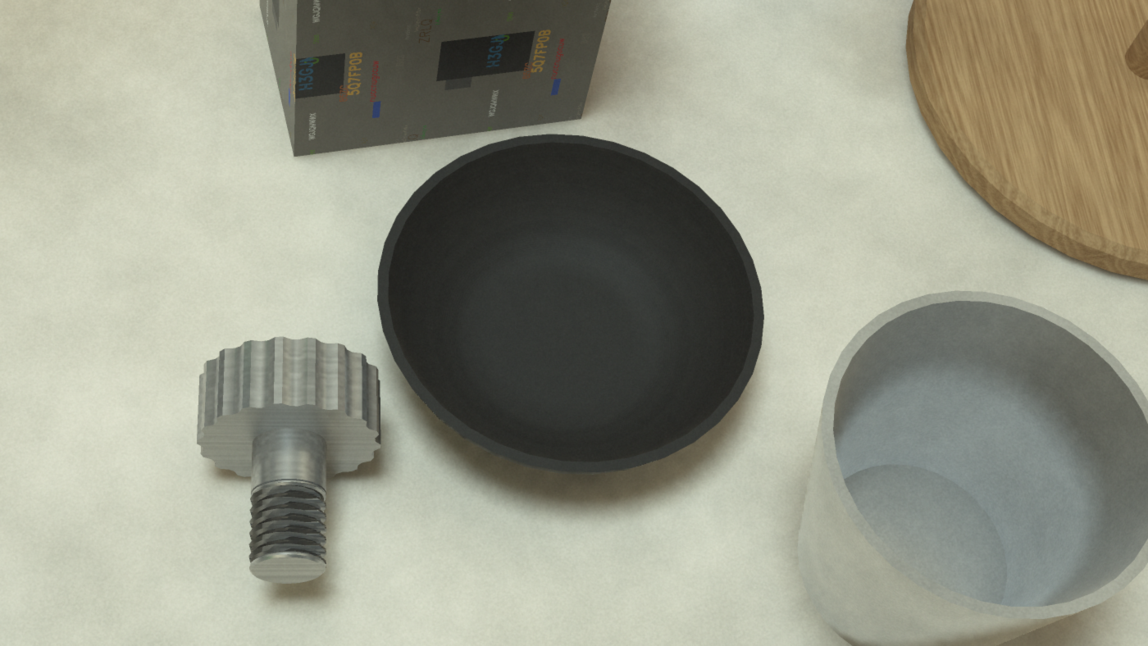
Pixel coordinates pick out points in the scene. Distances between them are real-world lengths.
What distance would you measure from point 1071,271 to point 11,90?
33.3 cm

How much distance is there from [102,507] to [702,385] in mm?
169

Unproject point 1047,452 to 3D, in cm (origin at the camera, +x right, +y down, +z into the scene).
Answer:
(12.9, 3.5, 49.1)

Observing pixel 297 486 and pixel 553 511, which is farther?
pixel 553 511

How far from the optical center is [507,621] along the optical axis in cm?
48.5

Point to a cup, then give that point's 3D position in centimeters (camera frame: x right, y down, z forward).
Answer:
[972,475], at (11.4, 4.4, 51.6)

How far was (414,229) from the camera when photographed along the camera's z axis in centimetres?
51.3

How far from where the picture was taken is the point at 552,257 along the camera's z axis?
53.9 centimetres

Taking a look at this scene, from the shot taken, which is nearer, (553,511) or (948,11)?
(553,511)

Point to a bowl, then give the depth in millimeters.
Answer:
[570,303], 532 millimeters

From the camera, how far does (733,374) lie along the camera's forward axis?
1.655 feet

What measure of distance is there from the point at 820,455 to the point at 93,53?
26.4cm

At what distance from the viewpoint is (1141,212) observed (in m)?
0.568

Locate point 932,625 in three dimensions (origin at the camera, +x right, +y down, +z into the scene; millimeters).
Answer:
(89, 75, 447)

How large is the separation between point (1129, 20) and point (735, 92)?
13.9cm

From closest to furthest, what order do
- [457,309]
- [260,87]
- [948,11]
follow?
[457,309] → [260,87] → [948,11]

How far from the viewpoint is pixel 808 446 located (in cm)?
52.5

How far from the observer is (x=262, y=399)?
0.457 metres

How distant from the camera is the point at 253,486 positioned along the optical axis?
46.4 cm
